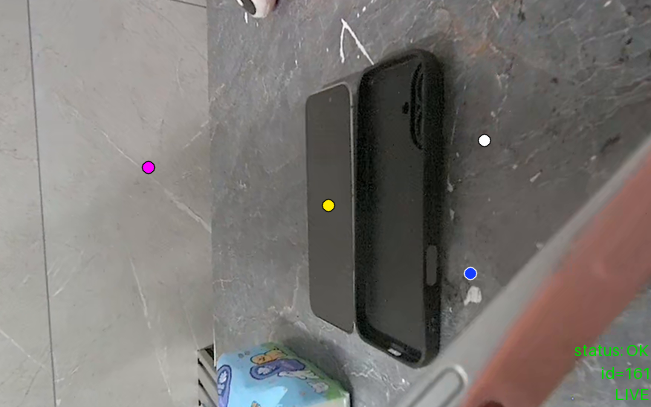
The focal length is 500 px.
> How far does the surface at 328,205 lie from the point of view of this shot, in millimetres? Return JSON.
{"estimate_mm": 339}
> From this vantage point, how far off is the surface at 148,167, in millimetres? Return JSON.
{"estimate_mm": 706}
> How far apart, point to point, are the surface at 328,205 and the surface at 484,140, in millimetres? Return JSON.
{"estimate_mm": 143}
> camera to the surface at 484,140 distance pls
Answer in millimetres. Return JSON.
{"estimate_mm": 216}
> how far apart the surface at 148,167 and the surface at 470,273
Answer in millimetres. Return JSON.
{"estimate_mm": 567}
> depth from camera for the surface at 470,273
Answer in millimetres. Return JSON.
{"estimate_mm": 223}
